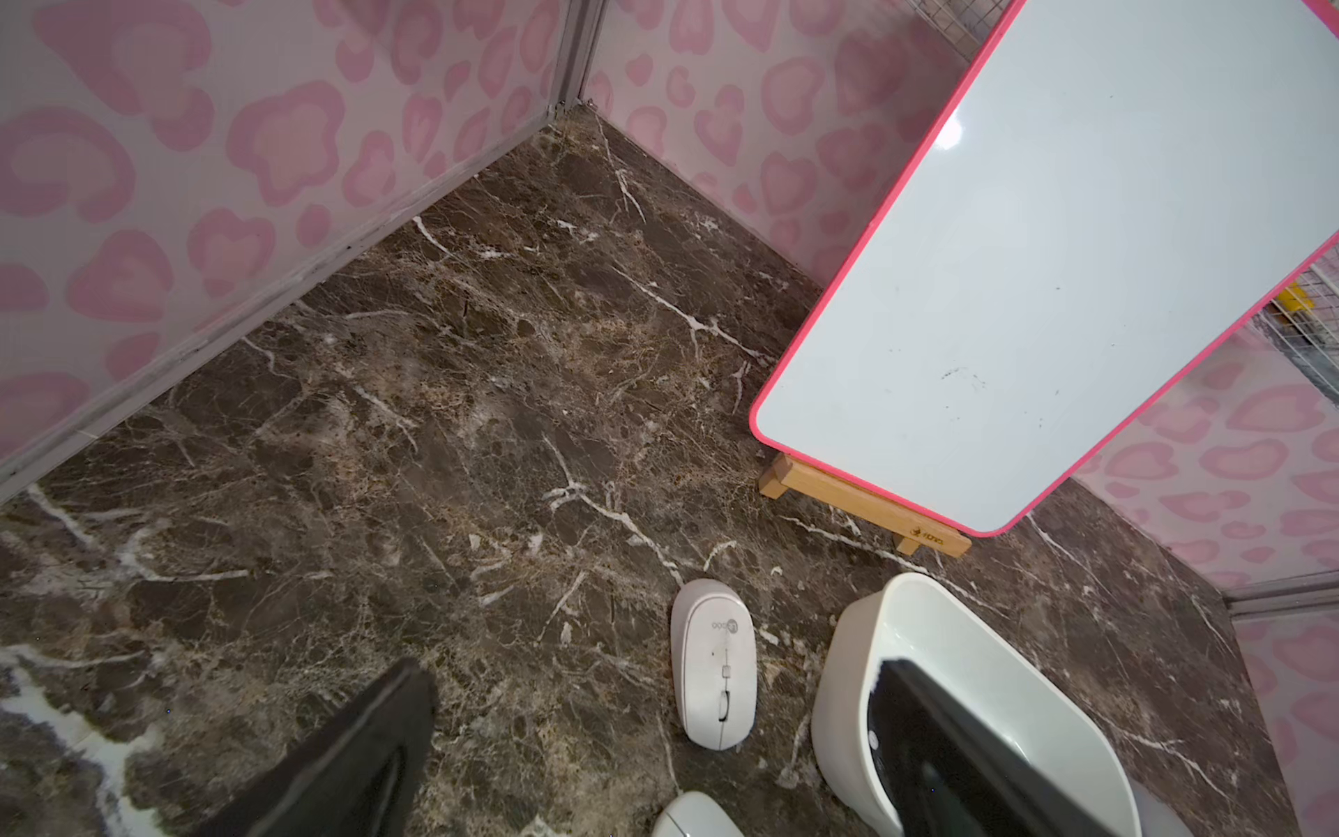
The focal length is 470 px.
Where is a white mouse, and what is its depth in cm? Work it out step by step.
Location: (713, 649)
Edge pixels: (672, 665), (756, 663)
Size in the image = √((756 − 672)² + (665 − 663)²) = 84 px
True size ≈ 5.8 cm
Distance from the camera = focal length × true size / size in the image = 470 × 5.8 / 84 = 32.5 cm
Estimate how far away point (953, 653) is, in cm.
38.8
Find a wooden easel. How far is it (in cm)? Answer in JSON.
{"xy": [788, 475], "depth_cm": 36.9}
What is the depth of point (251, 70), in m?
0.28
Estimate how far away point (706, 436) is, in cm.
42.3
